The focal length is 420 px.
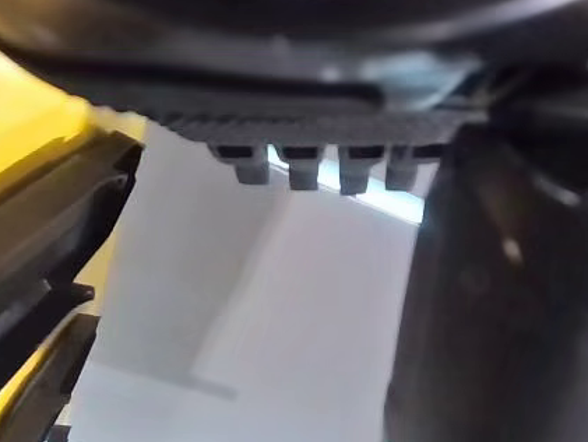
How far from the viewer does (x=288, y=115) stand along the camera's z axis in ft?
0.216

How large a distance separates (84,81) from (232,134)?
0.078 ft

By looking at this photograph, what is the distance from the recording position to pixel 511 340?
1.91 inches

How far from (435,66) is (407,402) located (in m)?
0.052

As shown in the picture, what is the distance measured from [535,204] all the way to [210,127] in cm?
5.3

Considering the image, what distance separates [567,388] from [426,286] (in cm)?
2.2

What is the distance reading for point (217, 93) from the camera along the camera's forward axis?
0.201 feet

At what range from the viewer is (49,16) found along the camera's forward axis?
0.055 meters

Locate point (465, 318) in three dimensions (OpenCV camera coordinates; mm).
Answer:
(23, 13, 54)

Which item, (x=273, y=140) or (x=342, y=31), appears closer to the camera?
(x=342, y=31)

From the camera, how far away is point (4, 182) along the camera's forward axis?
0.296 metres

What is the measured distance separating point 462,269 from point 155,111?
52 millimetres

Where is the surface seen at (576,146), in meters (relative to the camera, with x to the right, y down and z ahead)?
(0.034, -0.009, 0.048)

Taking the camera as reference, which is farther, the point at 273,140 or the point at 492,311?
the point at 273,140

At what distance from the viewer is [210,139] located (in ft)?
0.261

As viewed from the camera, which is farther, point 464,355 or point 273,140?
point 273,140

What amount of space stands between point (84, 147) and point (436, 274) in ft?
1.260

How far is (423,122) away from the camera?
6.3cm

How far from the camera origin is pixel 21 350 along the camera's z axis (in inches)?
12.72

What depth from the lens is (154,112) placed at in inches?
2.70

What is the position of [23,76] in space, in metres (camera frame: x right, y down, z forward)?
(-0.164, -0.088, 0.273)
